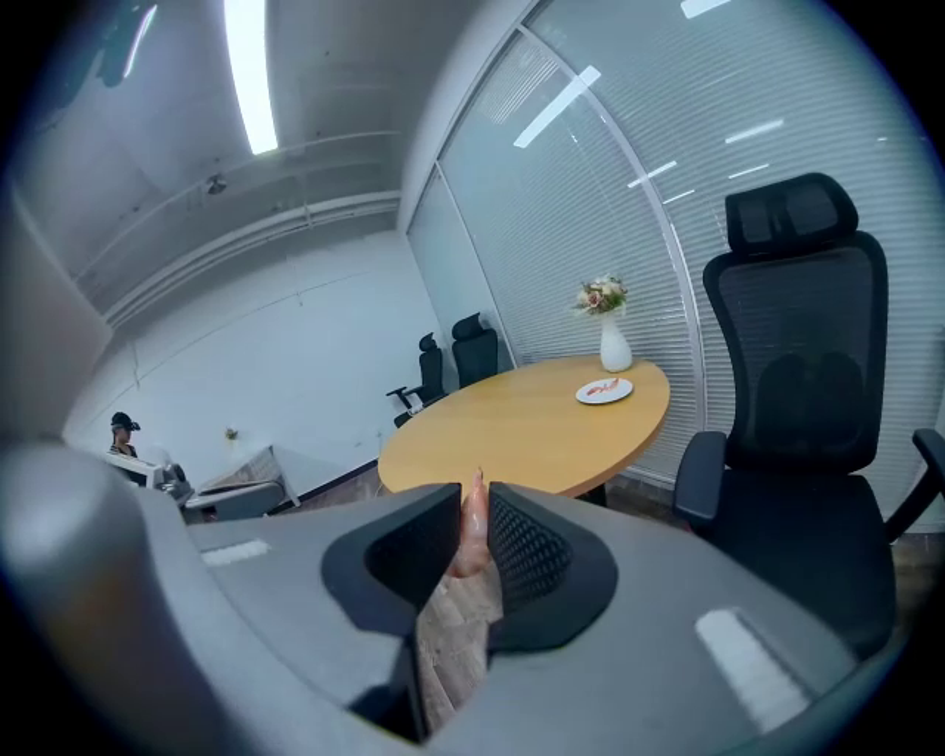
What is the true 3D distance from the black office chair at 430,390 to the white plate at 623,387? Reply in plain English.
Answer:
From the black office chair at 430,390 to the white plate at 623,387 it is 78 in.
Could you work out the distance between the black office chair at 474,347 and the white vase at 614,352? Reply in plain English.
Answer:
Between the black office chair at 474,347 and the white vase at 614,352, the distance is 46 in.
